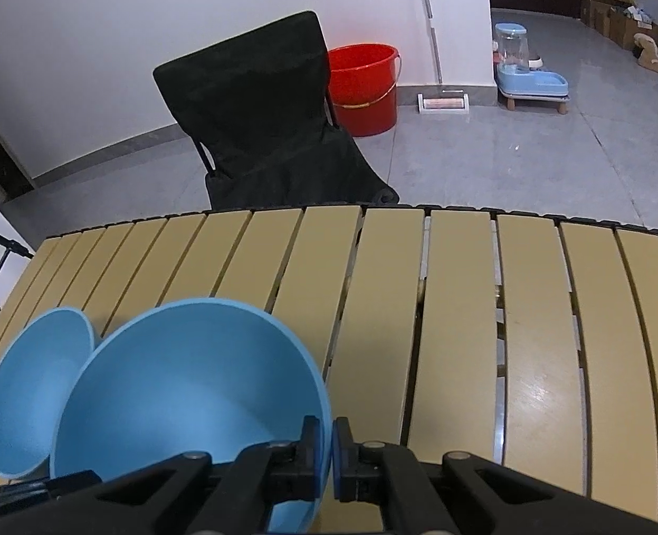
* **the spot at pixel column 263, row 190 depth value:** 0.867 meters.
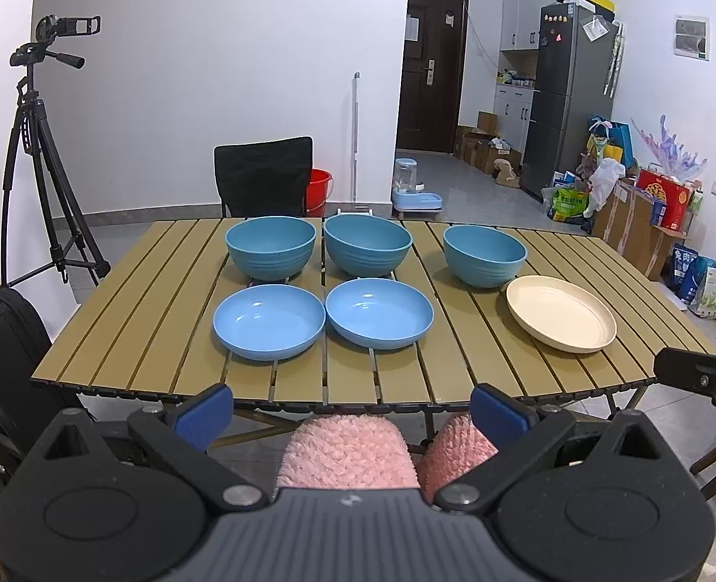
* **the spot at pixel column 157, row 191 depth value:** 1.957 meters.
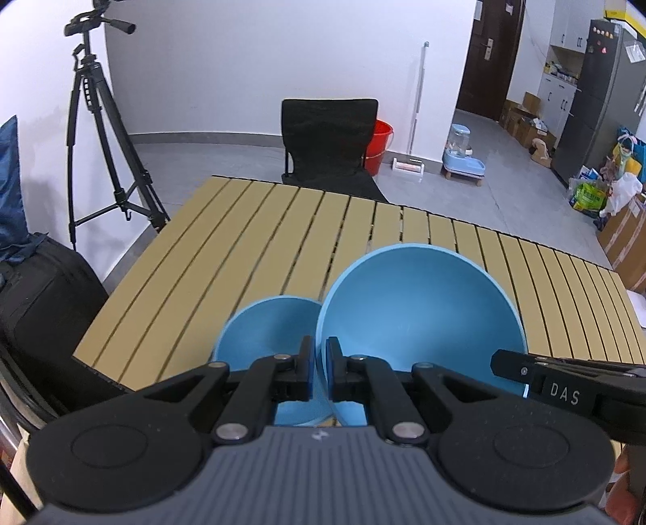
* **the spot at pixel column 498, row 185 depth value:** 1.861 meters.
